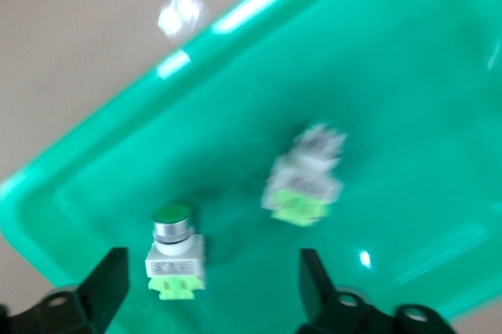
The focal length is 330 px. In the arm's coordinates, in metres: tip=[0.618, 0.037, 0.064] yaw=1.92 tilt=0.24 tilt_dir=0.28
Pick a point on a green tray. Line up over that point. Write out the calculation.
Green tray: pixel (90, 156)
Where the gripper would land: (222, 189)
Gap right in the picture ≈ -0.085 m
Gap up in the picture ≈ 0.032 m
Picture right, in the arm's axes = (cos(yaw), sin(yaw)) = (cos(1.92), sin(1.92)) = (-0.342, 0.940)
Picture up, in the arm's axes = (-sin(yaw), cos(yaw)) = (-0.940, -0.342)
Move = gap right × picture right + gap up × picture up = -0.085 × (-0.342, 0.940) + 0.032 × (-0.940, -0.342) = (-0.001, -0.091) m
Target = tip + move = (0.618, 0.037) + (-0.001, -0.091) = (0.617, -0.054) m
Length of the move = √((-0.001)² + (-0.091)²) = 0.091 m
Lined up to begin with (within 0.02 m)? 0.091 ≥ 0.02, so no
